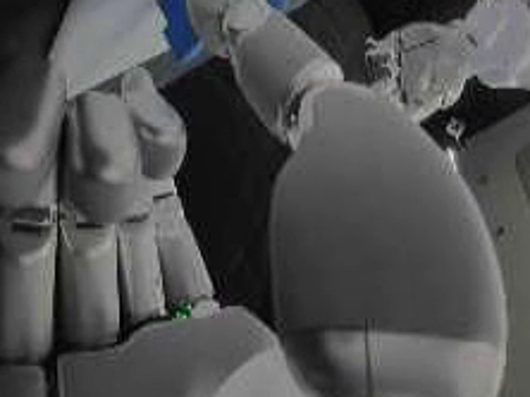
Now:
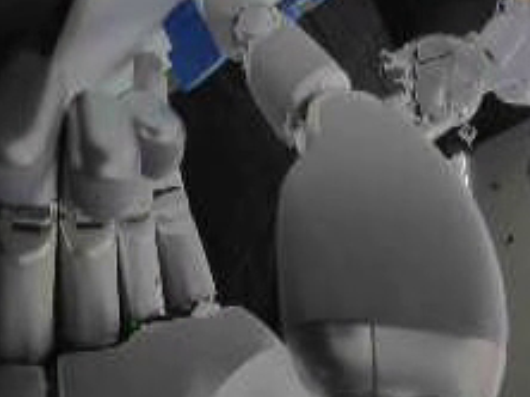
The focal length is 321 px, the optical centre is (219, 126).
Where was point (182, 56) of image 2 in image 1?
[183, 30]
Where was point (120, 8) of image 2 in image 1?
out of view
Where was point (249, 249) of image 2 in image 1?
[244, 246]
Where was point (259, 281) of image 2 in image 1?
[253, 280]
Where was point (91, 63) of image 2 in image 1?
[98, 39]
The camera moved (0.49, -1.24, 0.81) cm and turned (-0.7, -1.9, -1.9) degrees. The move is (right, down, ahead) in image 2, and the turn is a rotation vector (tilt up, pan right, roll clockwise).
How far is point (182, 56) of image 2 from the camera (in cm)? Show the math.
Match in image 1: (183, 30)
Lens distortion: too large to triangulate
Depth ≈ 12.5 cm
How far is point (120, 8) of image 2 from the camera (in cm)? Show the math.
Match in image 1: out of view, so can't triangulate
Depth ≈ 9.8 cm
